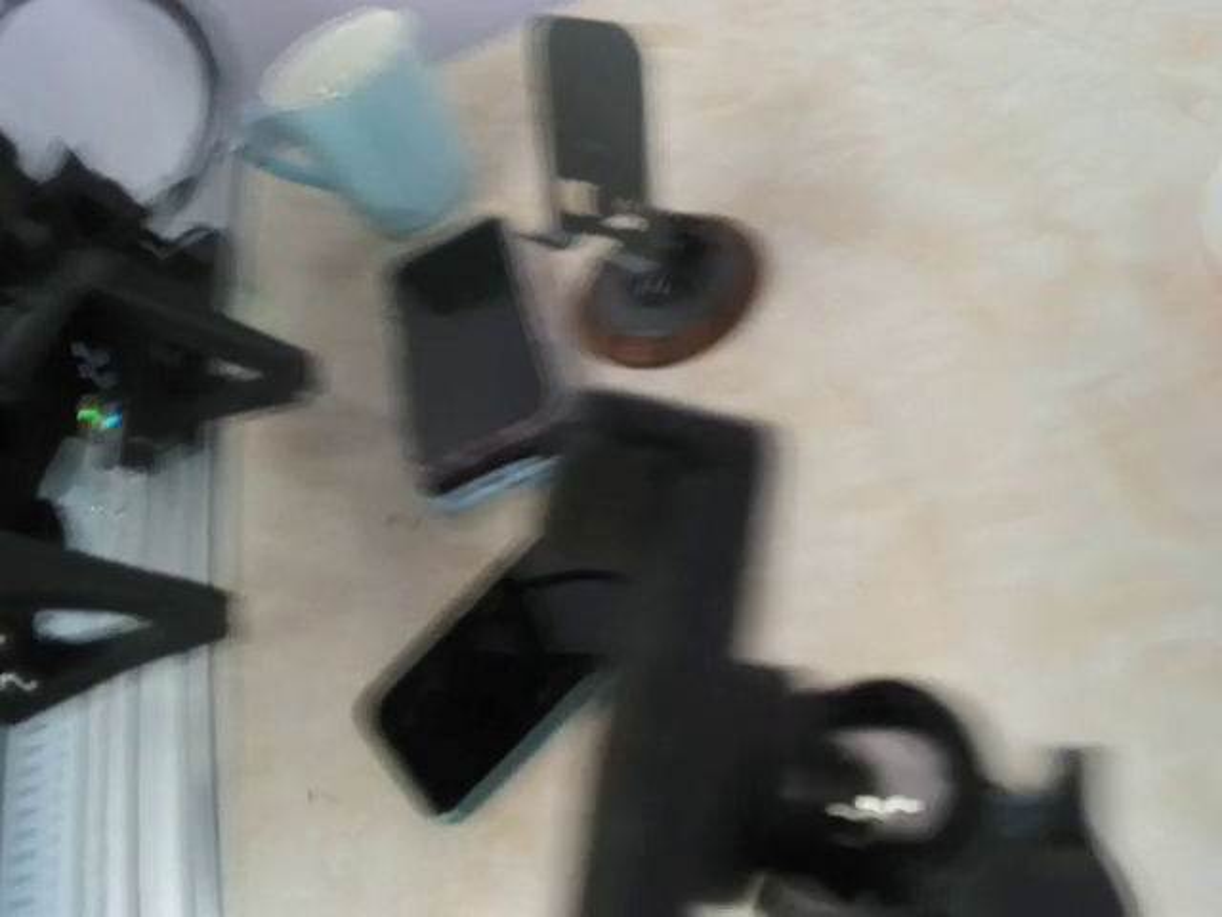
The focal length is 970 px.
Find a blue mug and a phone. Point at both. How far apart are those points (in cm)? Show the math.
Blue mug: at (350, 94), depth ≈ 46.0 cm
Phone: at (482, 386), depth ≈ 43.0 cm
Difference in the image plane ≈ 16.6 cm
Depth difference = 46.0 - 43.0 = 3.0 cm
Total distance = sqrt(difference in the image plane^2 + depth difference^2) = sqrt(16.6^2 + 3.0^2) = 16.9 cm
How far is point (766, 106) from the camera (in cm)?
50.9
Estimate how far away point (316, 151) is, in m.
0.491
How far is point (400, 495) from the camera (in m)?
0.440
